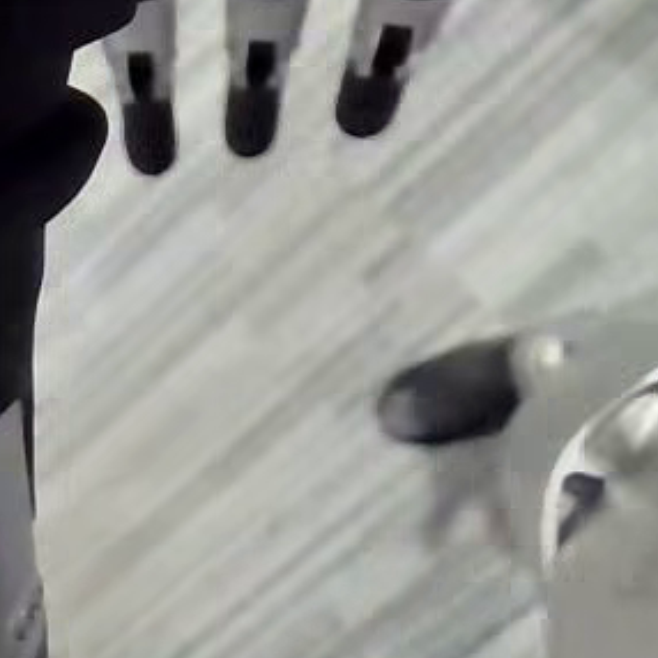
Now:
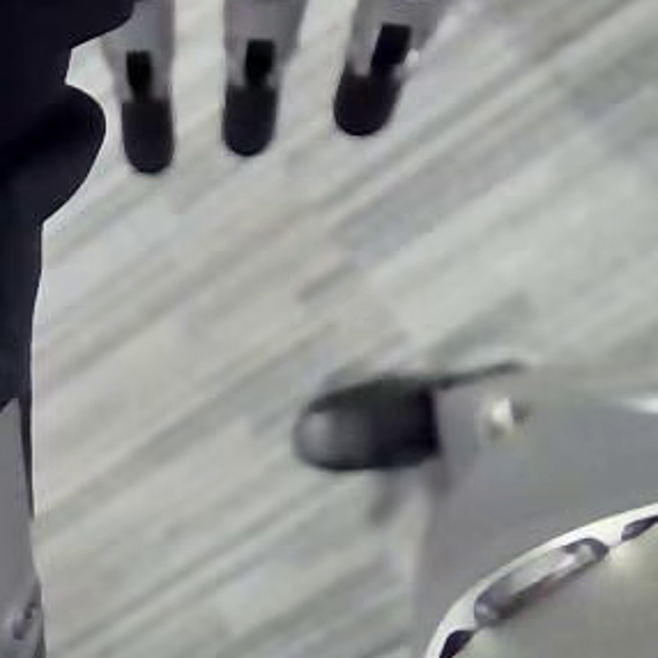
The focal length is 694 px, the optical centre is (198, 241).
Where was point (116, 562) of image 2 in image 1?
[217, 568]
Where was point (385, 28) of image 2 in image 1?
on the gripper
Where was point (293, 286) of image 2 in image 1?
[354, 268]
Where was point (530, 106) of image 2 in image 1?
[564, 60]
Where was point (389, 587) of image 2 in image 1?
[500, 557]
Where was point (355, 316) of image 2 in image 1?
[422, 288]
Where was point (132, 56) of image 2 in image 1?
on the gripper
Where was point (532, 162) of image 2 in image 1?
[576, 112]
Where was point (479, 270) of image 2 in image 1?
[540, 224]
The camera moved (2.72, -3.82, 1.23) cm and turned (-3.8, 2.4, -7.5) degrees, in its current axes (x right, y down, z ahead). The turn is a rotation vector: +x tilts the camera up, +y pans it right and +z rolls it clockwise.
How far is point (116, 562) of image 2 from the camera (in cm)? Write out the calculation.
Match in image 1: (217, 568)
Lens distortion: small
Corrected for the turn = (217, 568) rotated by (3.8, -2.4, 7.5) degrees = (149, 512)
Parallax in y = 512 − 562 = -50 px
Pixels from centre = 512 − 241 = 271 px
Depth = (focal length × move down − pixels from centre × move ahead) ÷ parallax = (694 × (-3.82) − 271 × 1.23) ÷ (-50) = (-2651.08 − 333.33) ÷ (-50) = -2984.41 ÷ (-50) = 59.7 cm
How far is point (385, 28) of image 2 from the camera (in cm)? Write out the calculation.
Match in image 1: it moves with the camera, so can't triangulate
Depth ≈ 13.7 cm
